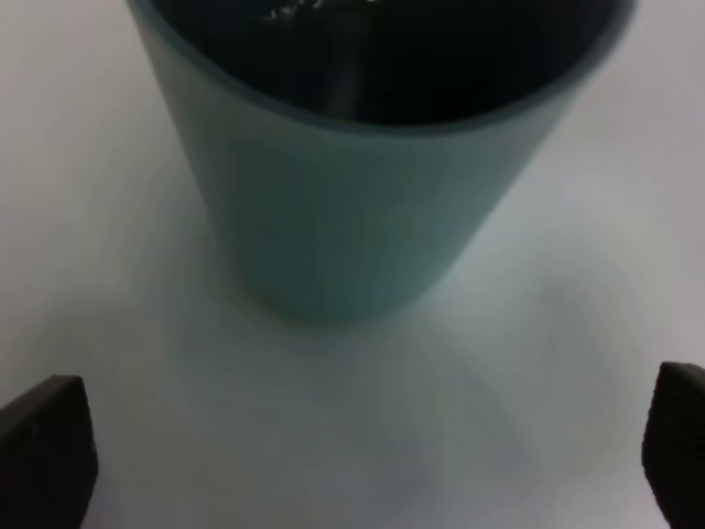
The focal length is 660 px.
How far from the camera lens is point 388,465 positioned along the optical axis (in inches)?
5.64

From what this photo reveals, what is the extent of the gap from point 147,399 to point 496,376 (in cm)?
7.8

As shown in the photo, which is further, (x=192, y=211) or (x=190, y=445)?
(x=192, y=211)

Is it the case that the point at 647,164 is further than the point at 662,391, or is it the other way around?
the point at 647,164

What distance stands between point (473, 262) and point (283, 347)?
0.051 meters

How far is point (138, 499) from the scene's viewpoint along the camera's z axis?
0.136 m

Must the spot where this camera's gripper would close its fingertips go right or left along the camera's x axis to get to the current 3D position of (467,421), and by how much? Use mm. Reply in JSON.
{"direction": "right", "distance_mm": 22}

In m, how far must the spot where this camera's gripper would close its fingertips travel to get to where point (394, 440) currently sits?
0.027

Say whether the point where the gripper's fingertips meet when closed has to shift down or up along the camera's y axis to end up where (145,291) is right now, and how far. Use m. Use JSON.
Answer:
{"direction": "up", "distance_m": 0.025}

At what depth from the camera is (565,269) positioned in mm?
166

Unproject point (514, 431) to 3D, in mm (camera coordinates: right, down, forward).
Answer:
(37, 36, 149)

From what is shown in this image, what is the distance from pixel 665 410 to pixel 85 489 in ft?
0.329

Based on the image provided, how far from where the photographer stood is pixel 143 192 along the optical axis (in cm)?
16.3

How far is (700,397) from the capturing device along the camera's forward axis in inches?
4.18

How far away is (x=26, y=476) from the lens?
0.309 ft

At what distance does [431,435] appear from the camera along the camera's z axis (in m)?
0.146

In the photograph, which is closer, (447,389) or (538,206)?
(447,389)

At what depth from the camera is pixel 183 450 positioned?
0.141 m

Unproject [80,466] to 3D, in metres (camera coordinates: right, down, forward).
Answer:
(-0.045, 0.033, 0.112)

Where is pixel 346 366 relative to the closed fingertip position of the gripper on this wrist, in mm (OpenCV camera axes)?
(-5, -8, 32)

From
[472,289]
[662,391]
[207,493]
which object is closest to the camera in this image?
[662,391]

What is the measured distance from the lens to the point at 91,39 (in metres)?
0.178

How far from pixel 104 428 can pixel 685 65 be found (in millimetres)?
185

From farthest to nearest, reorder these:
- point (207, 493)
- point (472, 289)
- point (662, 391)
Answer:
point (472, 289)
point (207, 493)
point (662, 391)

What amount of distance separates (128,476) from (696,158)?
0.165m

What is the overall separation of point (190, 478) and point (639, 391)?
10.3 centimetres

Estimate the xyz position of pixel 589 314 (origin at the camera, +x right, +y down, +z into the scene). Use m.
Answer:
(0.058, 0.011, 0.162)
